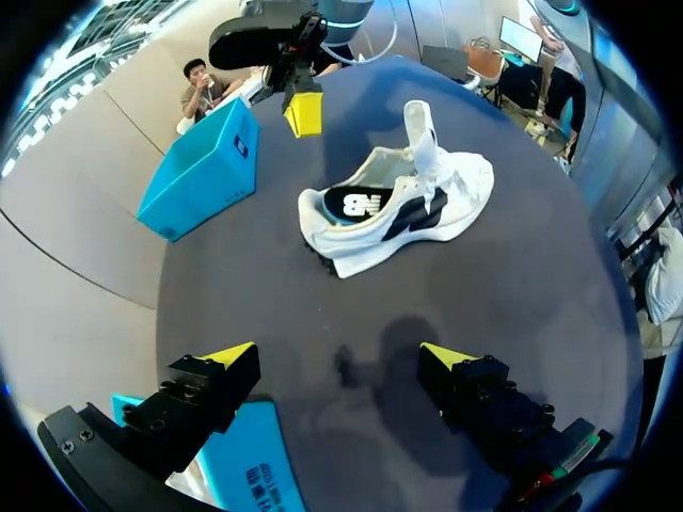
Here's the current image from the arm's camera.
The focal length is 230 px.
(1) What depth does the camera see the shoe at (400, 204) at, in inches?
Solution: 8.7
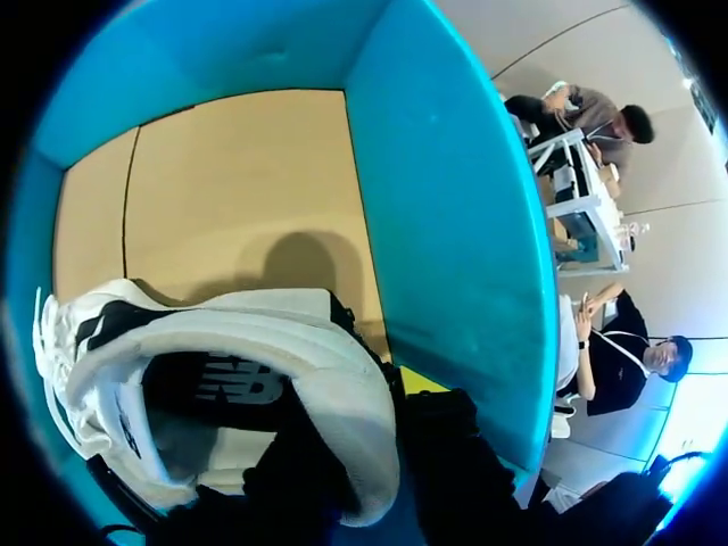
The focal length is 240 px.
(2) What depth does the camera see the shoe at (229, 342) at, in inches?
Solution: 2.8
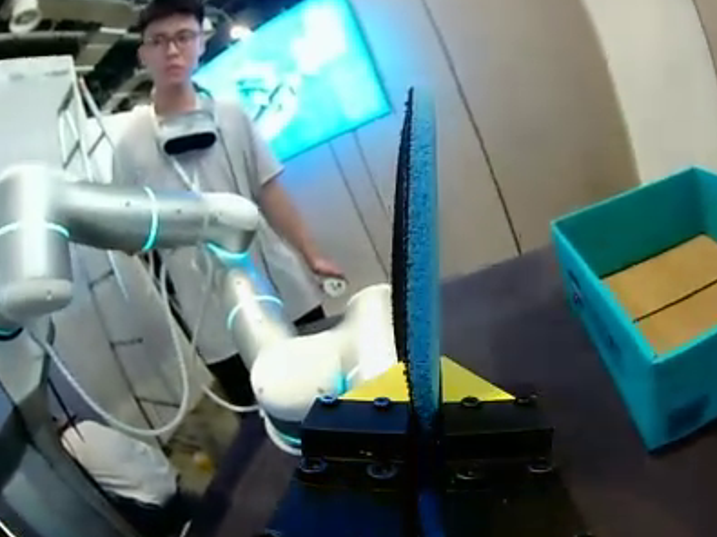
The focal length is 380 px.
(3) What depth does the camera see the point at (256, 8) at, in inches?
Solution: 201.5
